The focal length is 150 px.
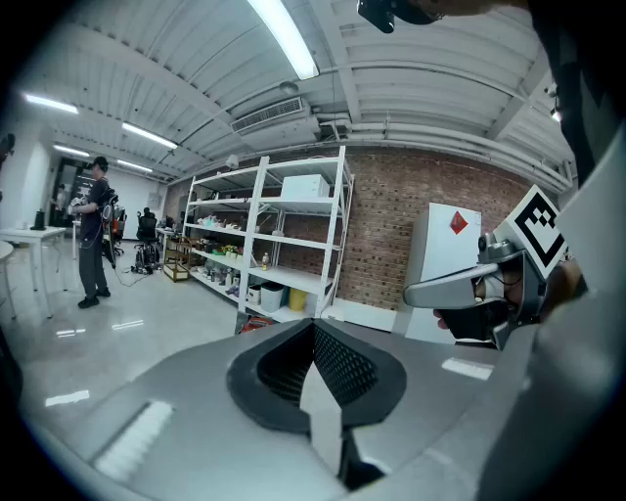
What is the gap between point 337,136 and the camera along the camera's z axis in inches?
66.27

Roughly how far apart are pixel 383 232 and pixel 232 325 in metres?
2.07

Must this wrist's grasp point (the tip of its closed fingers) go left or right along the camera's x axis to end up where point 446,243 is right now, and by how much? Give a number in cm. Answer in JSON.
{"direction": "right", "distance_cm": 111.3}

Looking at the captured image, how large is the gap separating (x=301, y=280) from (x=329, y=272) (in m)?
0.53

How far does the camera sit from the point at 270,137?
1.97m

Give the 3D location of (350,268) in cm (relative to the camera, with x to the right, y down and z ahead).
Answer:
(51.0, 26.6, 185.6)

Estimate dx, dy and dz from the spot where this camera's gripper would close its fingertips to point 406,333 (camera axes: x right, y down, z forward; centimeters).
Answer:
(84.9, 71.5, 97.8)

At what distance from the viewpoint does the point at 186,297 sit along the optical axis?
64.43 inches

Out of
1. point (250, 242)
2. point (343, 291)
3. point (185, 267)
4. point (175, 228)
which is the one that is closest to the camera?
point (250, 242)

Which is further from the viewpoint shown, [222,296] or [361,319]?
[222,296]

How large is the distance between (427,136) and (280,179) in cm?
202.8

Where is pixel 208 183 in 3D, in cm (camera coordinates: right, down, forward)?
(-192.8, -122.0, 233.9)

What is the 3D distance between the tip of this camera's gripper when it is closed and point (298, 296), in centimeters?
162.5

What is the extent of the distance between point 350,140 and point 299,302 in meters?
2.18

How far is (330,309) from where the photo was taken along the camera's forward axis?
136.4 cm

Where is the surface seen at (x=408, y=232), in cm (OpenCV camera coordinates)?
(118.7, -19.1, 161.2)

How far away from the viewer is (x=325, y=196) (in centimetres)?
155.3

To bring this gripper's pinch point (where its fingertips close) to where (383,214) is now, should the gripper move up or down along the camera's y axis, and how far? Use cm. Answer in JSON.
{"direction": "up", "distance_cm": 47.1}

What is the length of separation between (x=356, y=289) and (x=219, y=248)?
224.3 centimetres

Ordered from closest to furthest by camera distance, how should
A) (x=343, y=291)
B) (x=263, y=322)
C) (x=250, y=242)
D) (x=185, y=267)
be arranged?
(x=263, y=322) < (x=250, y=242) < (x=343, y=291) < (x=185, y=267)

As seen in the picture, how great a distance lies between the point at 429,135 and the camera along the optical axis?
1220 mm

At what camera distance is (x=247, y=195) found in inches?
101.40

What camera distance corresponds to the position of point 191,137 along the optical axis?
2215mm

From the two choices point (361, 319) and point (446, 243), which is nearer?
point (446, 243)

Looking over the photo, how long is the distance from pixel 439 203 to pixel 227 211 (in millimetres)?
3573

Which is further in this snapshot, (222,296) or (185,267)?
(185,267)

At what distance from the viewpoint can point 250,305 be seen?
1.61 m
